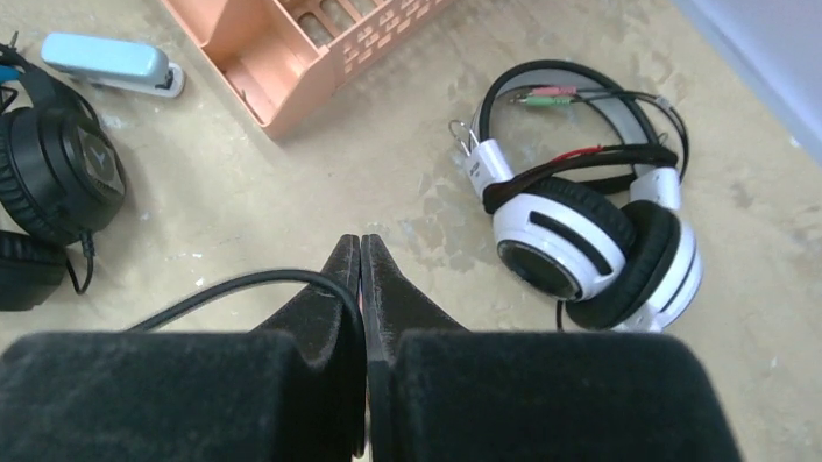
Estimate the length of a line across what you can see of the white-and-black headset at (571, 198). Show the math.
Real span ≈ 14.0 cm
Endpoints: (486, 209), (679, 186)
Apparent span = √((679 - 486)² + (209 - 186)²) = 194 px
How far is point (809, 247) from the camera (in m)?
0.416
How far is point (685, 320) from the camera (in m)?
0.408
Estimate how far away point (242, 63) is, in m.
0.432
